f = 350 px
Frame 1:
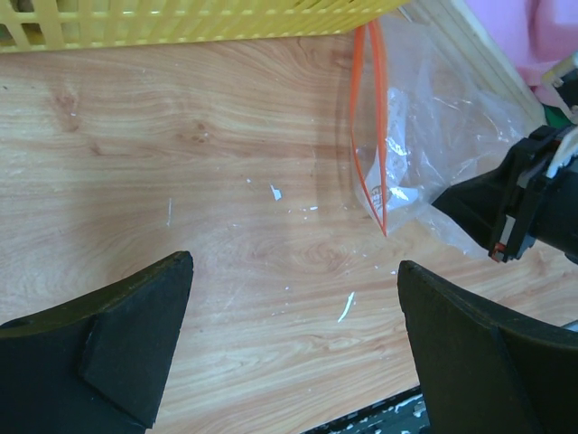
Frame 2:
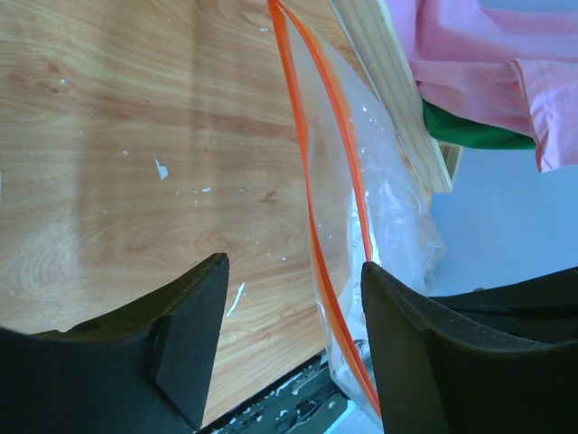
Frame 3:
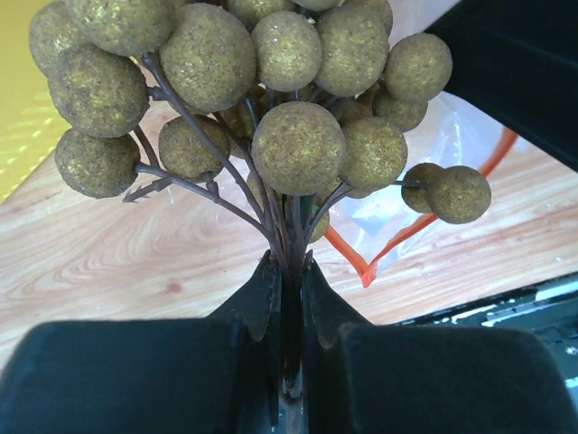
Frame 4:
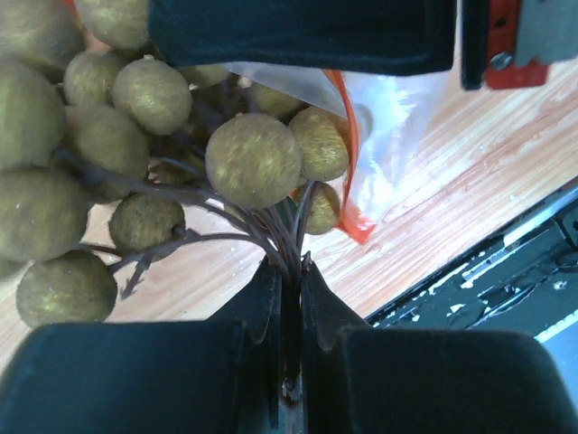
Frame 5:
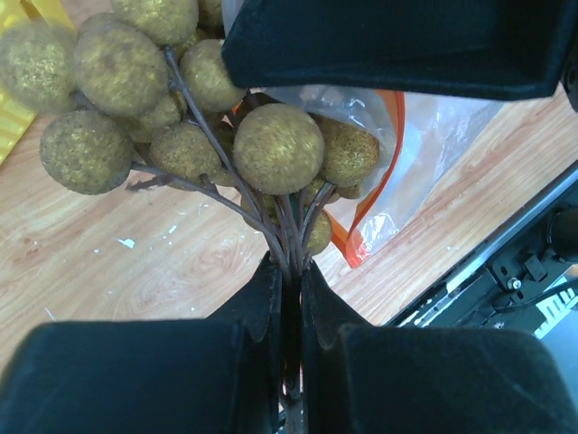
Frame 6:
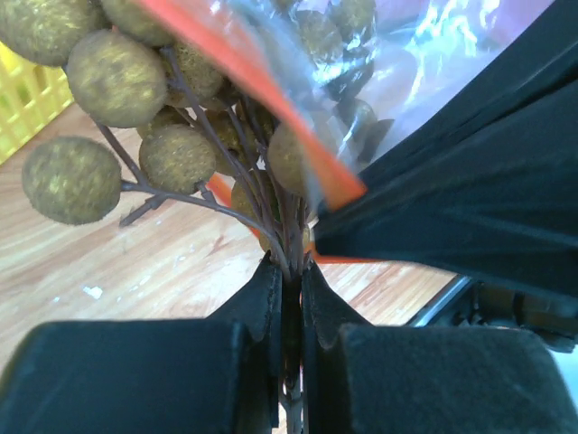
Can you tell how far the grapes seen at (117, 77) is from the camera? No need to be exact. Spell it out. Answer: eight centimetres
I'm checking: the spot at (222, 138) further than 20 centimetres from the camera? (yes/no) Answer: no
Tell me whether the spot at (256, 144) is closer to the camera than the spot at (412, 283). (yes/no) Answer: yes
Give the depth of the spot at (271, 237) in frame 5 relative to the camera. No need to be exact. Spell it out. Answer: twelve centimetres
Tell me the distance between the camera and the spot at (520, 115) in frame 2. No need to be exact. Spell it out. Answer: thirty-nine centimetres
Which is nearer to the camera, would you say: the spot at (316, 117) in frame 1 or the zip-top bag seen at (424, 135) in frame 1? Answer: the spot at (316, 117) in frame 1
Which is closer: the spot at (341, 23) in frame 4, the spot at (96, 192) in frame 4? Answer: the spot at (341, 23) in frame 4
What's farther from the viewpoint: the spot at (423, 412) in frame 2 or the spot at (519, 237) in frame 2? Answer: the spot at (519, 237) in frame 2
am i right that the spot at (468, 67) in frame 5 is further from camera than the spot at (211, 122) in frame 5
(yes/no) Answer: no
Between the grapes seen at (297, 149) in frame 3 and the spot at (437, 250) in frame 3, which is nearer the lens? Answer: the grapes seen at (297, 149) in frame 3
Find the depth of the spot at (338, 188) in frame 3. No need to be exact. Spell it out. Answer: thirteen centimetres
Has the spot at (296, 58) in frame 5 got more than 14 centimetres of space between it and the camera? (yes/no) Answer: no
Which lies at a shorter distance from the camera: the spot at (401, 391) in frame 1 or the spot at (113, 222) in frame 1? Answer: the spot at (113, 222) in frame 1
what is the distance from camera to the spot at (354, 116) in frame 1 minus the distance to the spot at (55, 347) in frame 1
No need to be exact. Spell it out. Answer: thirty centimetres
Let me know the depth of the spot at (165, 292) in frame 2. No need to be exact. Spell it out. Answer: ten centimetres
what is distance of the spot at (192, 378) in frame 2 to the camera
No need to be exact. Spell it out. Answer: ten centimetres
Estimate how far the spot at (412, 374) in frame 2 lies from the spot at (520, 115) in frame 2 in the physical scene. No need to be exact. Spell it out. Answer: forty-one centimetres
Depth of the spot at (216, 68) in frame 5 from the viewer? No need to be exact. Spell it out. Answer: nine centimetres
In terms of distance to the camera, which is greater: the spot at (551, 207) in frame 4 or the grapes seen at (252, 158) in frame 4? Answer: the spot at (551, 207) in frame 4
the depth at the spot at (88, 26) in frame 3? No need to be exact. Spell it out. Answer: eight centimetres
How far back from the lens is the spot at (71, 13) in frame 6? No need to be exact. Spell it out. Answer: eight centimetres
